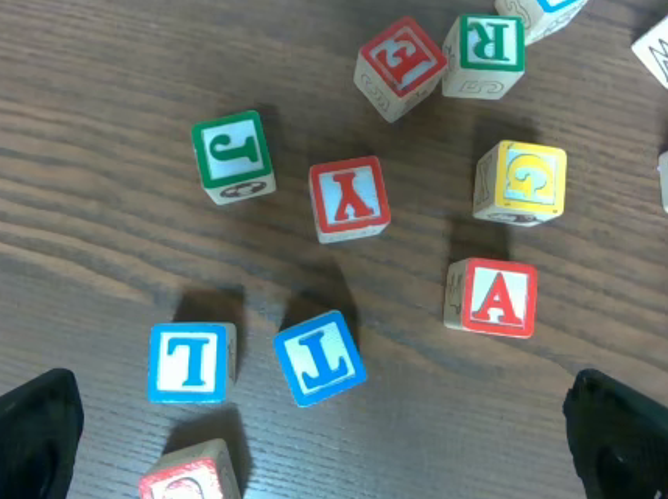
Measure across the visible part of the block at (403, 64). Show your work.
Actual span ≈ 3.8 cm
Edges: (365, 97), (430, 41)
Apparent span = √((430 - 365)² + (97 - 41)²) = 86 px
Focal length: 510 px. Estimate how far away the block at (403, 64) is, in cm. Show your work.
Distance = focal length × actual span / apparent span = 510 × 3.8 / 86 = 22.5 cm
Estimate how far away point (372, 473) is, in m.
0.223
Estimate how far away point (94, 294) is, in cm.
23.3
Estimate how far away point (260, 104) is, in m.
0.251
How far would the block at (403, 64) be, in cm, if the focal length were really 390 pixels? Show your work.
Distance = focal length × actual span / apparent span = 390 × 3.8 / 86 = 17.2 cm
